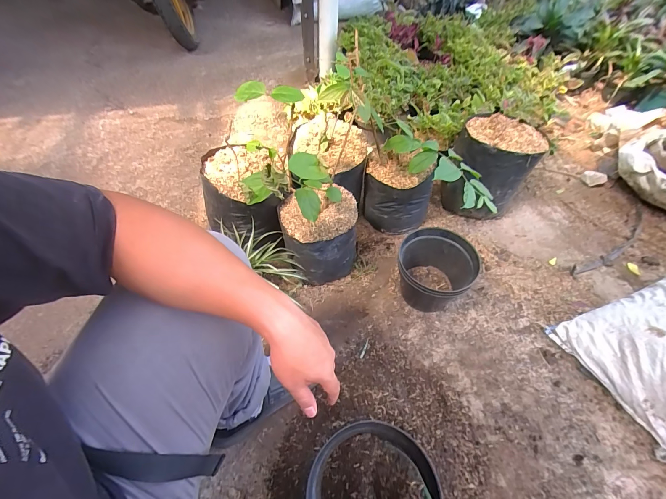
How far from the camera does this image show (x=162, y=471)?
33.4cm

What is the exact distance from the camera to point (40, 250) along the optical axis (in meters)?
0.234

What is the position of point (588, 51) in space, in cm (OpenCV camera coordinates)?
(107.8, -83.8, 132.1)

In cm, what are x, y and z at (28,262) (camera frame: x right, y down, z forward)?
(-22.6, 1.0, 23.2)

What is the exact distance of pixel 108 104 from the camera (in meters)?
1.445

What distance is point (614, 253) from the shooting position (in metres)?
0.848

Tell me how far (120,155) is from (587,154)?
66.19 inches

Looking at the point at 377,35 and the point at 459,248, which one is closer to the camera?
the point at 459,248

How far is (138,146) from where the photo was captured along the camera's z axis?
1221mm

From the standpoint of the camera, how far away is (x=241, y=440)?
0.597 metres

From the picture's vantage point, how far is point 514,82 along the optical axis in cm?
102.9

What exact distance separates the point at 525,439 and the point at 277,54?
6.015 ft

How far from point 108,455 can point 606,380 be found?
0.850 meters

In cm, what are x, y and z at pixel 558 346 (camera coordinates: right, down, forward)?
(50.7, 21.9, 70.3)

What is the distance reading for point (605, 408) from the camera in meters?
0.624

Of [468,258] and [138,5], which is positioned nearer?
[468,258]

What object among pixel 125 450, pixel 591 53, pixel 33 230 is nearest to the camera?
pixel 33 230

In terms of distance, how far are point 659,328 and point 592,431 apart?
23.5cm

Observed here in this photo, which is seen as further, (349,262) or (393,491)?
(349,262)

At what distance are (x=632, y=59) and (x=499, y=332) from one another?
1.355 meters

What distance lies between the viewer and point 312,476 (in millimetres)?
437

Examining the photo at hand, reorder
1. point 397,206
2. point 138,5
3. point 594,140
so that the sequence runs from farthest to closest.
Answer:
point 138,5 → point 594,140 → point 397,206

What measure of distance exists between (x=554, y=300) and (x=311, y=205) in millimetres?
649
